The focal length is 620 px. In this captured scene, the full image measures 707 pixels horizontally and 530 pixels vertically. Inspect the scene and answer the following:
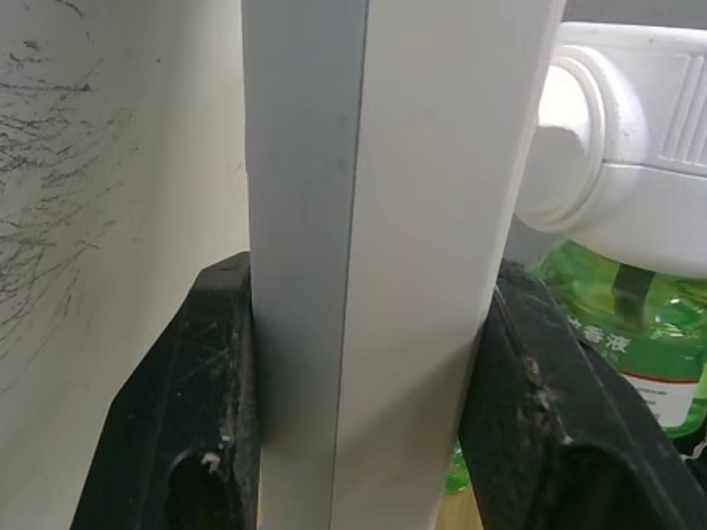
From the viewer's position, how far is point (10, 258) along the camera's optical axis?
0.117 m

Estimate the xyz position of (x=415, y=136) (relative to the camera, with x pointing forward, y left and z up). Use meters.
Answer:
(0.060, -0.006, 0.012)

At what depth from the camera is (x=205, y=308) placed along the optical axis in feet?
0.241

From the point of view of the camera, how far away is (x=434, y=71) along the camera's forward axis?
0.057 metres

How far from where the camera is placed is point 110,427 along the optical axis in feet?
0.206

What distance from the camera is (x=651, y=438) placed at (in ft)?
0.209

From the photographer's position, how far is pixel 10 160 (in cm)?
10.6

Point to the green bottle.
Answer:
(657,343)

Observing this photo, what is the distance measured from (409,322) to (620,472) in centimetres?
2.4

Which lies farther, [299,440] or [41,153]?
[41,153]

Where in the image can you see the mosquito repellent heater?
(673, 161)

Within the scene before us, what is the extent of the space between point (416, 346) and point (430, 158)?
0.074 feet

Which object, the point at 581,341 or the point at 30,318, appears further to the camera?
the point at 30,318

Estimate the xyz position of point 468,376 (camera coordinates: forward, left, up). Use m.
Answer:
(0.077, -0.014, -0.013)

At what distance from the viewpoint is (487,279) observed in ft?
0.230

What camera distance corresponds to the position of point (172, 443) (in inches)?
2.38
